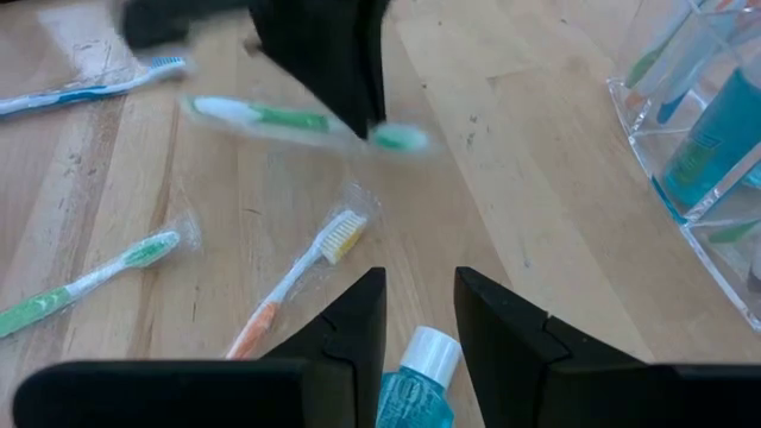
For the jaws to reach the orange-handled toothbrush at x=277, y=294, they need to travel 6.6 cm left, 5.4 cm down and 7.9 cm forward.
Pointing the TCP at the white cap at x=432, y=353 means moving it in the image down.
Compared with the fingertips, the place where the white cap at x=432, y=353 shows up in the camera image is lower.
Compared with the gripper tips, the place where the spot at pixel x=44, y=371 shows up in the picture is lower.
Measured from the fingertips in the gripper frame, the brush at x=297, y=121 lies 7.2 cm left, 2.2 cm up and 18.8 cm forward.
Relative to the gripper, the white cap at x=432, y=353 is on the right.
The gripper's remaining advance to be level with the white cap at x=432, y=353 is 3.4 cm.
